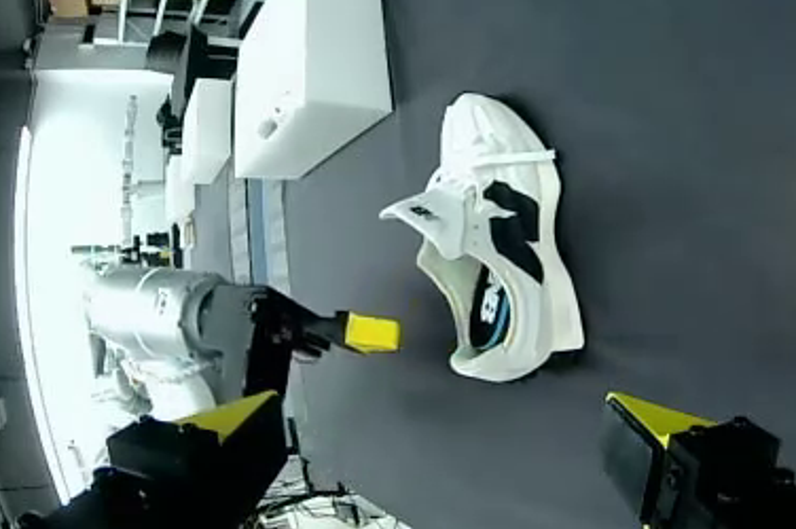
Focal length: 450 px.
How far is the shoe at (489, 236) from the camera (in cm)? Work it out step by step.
Physical size ≈ 14.2 cm
Edge pixels: (422, 268), (558, 204)
Apparent size = √((558 - 422)² + (268 - 204)²) = 150 px
Depth = focal length · physical size / apparent size = 450 · 14.2 / 150 = 42.6 cm
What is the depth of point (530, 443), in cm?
45.3
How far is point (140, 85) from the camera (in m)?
3.81
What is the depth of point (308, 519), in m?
3.31
